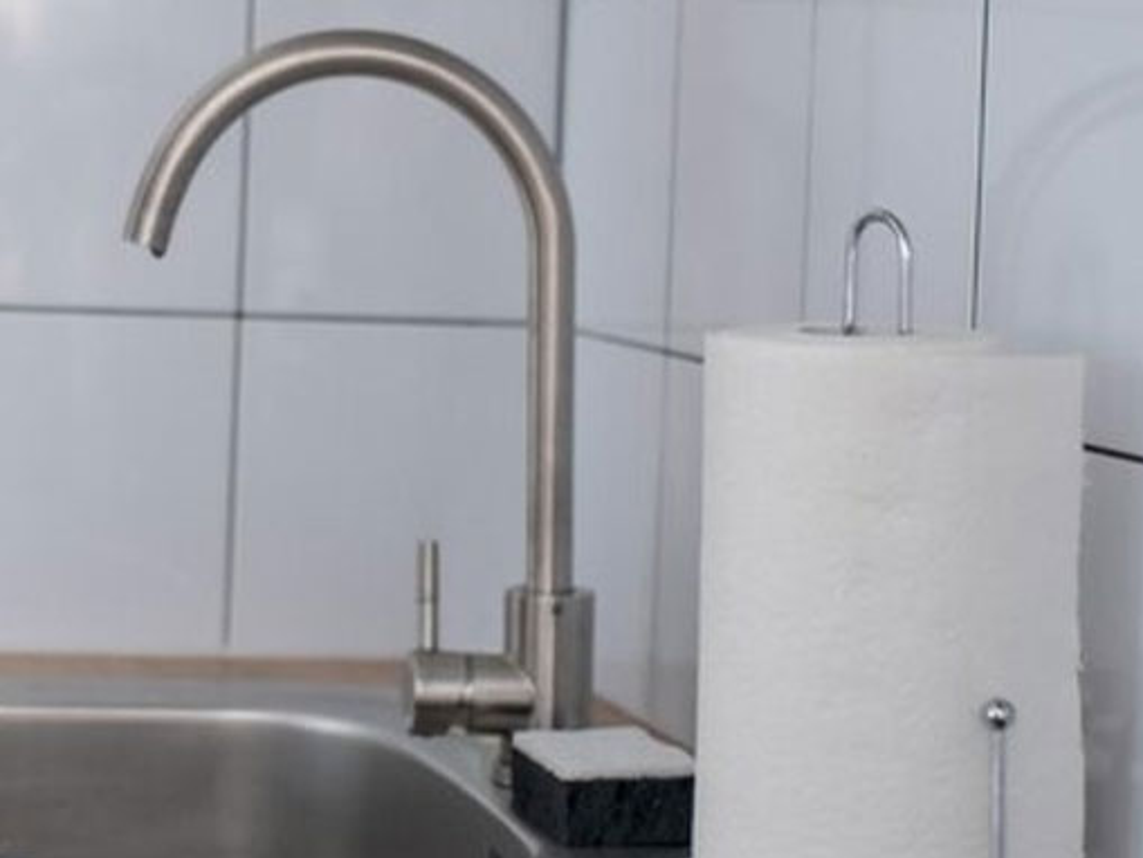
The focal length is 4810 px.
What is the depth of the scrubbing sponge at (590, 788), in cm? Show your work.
Edges: (510, 785), (694, 787)
True size ≈ 8.0 cm
Size in pixels = √((694 - 510)² + (787 - 785)²) = 184 px
Distance from the camera = focal length × true size / size in pixels = 4810 × 8.0 / 184 = 209.1 cm
